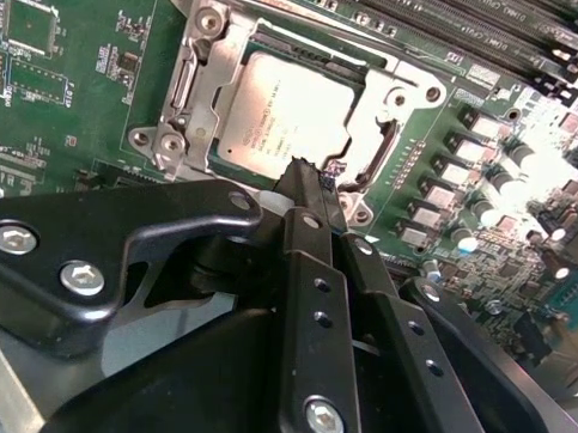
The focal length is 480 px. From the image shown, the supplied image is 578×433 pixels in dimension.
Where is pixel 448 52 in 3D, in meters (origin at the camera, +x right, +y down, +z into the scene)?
(0.054, -0.056, 0.163)

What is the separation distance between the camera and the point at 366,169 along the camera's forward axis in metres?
0.181

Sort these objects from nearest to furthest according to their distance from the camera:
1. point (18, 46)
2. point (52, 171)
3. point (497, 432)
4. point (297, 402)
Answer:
point (297, 402) → point (497, 432) → point (18, 46) → point (52, 171)

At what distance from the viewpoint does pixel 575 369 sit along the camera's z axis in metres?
0.212

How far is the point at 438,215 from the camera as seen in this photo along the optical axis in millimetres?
191

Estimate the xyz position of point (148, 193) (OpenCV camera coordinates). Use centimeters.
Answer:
(-2.9, -0.5, 9.6)

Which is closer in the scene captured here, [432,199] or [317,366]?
[317,366]

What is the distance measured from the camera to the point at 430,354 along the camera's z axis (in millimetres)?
87

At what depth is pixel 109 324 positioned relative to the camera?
0.069 m

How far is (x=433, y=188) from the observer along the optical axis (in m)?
0.185

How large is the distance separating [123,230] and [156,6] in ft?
0.333

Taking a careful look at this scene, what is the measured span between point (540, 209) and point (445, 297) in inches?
4.14

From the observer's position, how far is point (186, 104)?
166 millimetres

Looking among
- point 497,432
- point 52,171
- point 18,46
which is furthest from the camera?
point 52,171

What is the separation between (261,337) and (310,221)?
4.3cm

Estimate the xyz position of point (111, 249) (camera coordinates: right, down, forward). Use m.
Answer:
(-0.030, 0.005, 0.078)

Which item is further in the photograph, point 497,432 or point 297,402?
point 497,432

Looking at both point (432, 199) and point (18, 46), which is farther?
point (432, 199)

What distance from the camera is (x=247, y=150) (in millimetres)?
172

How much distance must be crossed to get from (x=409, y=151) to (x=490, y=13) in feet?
0.174

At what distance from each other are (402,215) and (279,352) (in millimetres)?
135

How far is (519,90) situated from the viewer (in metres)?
0.171

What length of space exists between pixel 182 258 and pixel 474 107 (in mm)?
124
